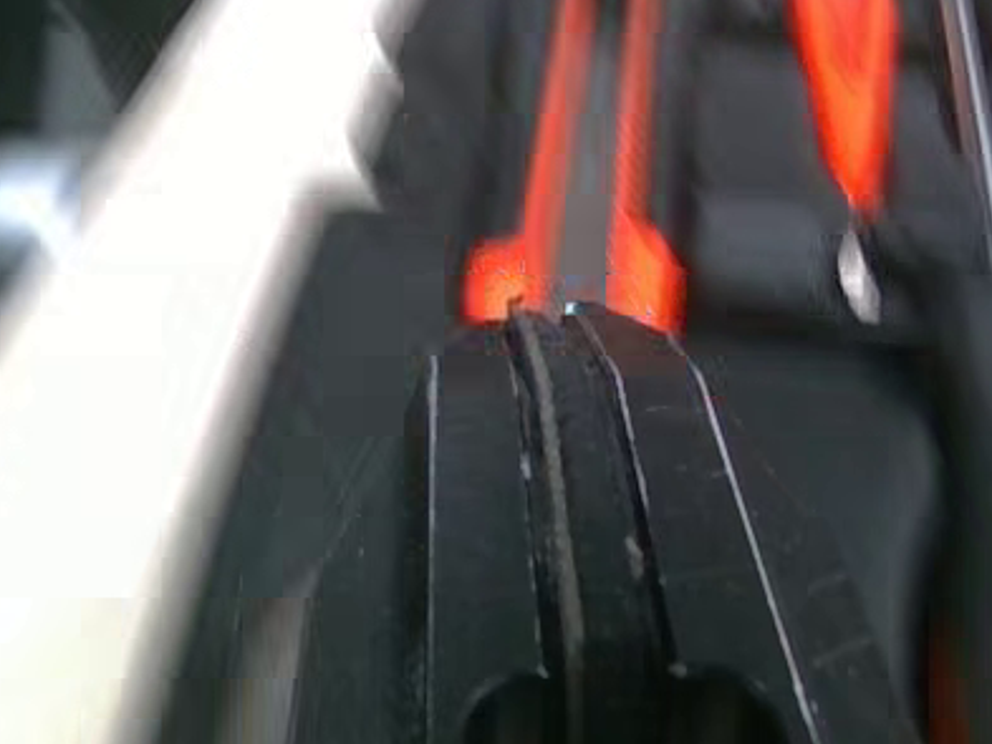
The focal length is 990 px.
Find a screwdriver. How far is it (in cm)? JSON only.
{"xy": [846, 13], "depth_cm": 17.5}
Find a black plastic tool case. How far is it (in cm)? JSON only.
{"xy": [369, 556], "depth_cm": 6.1}
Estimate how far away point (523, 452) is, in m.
0.065
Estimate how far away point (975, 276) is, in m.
0.135
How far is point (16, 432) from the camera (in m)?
0.152
